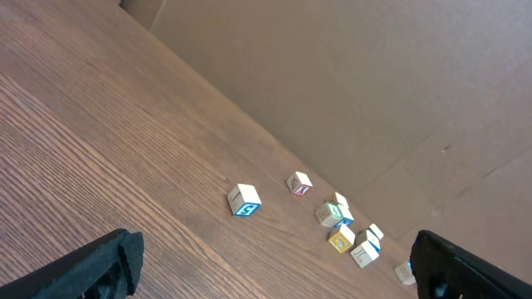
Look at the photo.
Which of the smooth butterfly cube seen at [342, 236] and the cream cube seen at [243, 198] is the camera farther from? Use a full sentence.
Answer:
Of the smooth butterfly cube seen at [342, 236] and the cream cube seen at [243, 198], the one farther from the camera is the smooth butterfly cube.
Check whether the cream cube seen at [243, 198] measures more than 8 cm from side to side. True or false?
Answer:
false
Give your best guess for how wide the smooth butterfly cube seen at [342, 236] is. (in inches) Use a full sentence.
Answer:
The physical width of the smooth butterfly cube seen at [342, 236] comes out to 1.4 in.
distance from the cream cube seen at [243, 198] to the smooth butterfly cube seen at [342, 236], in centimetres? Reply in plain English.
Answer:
Straight-line distance, the cream cube seen at [243, 198] to the smooth butterfly cube seen at [342, 236]: 20.1 cm.
